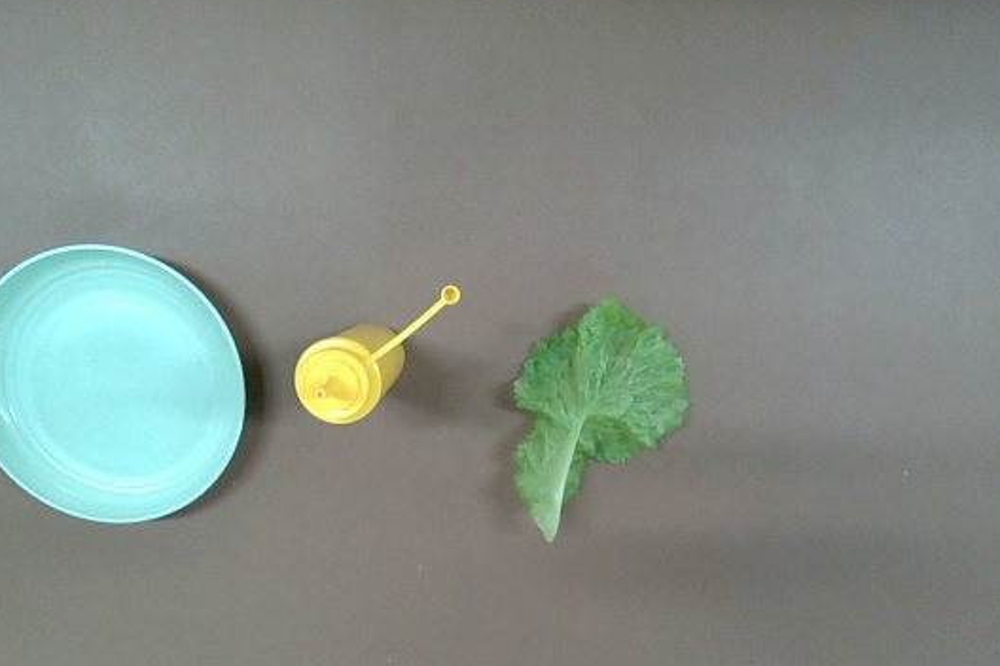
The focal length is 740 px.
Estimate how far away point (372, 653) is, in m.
0.586
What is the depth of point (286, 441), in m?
0.550
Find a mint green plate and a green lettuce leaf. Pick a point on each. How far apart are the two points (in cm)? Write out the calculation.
Mint green plate: at (105, 388), depth ≈ 53.5 cm
Green lettuce leaf: at (601, 385), depth ≈ 52.3 cm
Difference in the image plane ≈ 36.2 cm
Depth difference = 53.5 - 52.3 = 1.2 cm
Straight-line distance = √(difference in the image plane² + depth difference²) = √(36.2² + 1.2²) = 36.2 cm
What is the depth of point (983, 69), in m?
0.499
